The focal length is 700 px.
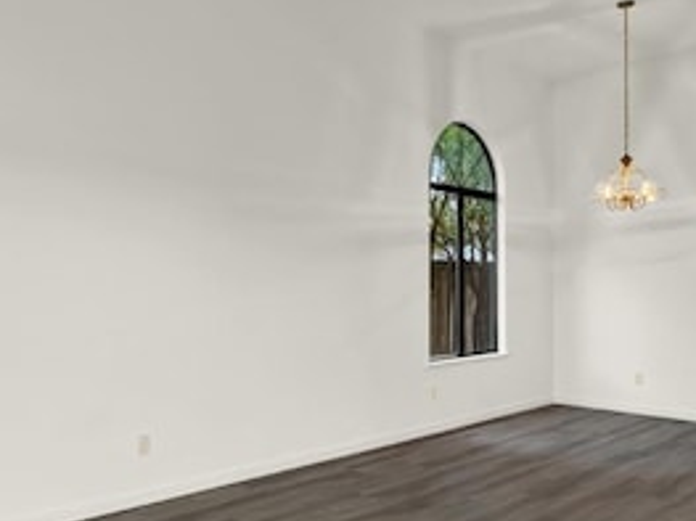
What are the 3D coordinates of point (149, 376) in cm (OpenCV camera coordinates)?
(-120, 71, 409)

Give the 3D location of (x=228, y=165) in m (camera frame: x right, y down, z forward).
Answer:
(-0.79, -0.61, 4.54)

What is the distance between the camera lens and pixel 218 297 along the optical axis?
4.44 meters

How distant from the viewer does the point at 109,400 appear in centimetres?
392

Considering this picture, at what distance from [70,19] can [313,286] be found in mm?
2302

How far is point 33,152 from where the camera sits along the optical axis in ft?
12.2

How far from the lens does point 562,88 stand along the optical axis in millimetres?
7399

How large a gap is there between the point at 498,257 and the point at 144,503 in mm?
4197

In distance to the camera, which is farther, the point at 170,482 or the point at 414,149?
the point at 414,149

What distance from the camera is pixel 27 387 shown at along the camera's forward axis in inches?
143

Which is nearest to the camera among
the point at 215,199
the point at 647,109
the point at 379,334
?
the point at 215,199

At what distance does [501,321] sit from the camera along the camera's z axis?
6.78 m

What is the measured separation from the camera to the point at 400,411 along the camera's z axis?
5.60 m

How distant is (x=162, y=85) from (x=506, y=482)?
10.9 feet

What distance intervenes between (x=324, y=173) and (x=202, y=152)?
3.41ft

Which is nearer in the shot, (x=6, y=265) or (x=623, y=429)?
(x=6, y=265)

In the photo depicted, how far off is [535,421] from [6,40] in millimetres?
5177

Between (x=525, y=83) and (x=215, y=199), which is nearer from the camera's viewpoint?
(x=215, y=199)

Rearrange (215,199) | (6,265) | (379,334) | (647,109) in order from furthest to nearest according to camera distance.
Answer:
(647,109) → (379,334) → (215,199) → (6,265)

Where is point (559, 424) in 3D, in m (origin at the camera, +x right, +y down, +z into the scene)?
(1.88, 1.49, 6.28)

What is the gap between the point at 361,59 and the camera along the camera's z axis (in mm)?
5435

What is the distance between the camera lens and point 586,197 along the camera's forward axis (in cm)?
721

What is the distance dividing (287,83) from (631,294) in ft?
13.3
